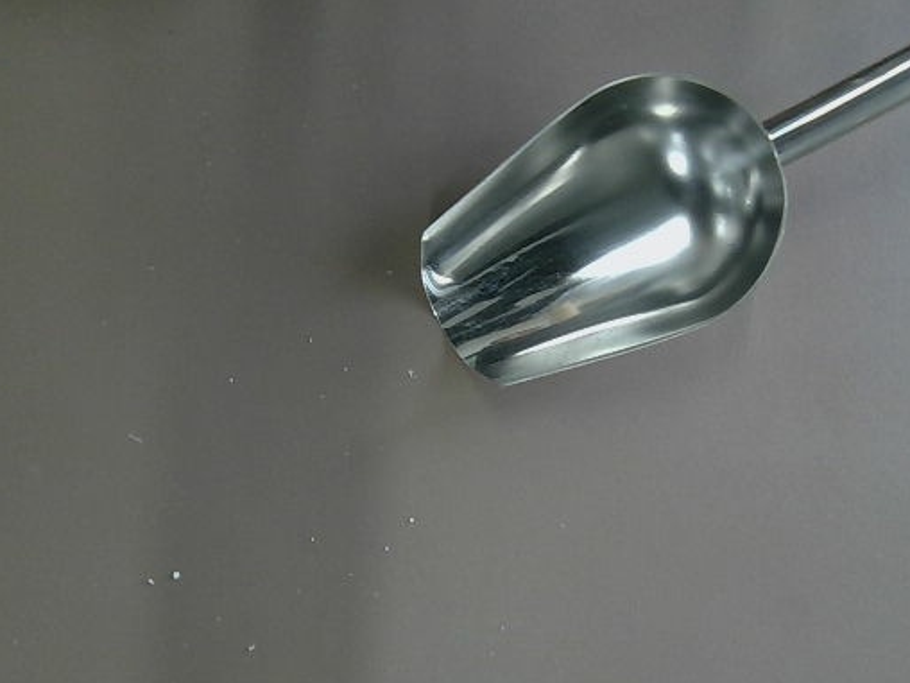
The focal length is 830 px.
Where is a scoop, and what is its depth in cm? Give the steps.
Location: (611, 226)
Opposite edges: (642, 76), (778, 240)
Size in the image = √((778 − 642)² + (240 − 76)²) = 213 px
Physical size ≈ 8.0 cm
Depth = focal length × physical size / size in the image = 830 × 8.0 / 213 = 31.2 cm
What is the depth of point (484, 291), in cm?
33.5
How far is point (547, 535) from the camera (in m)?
0.357
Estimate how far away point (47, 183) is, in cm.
34.1
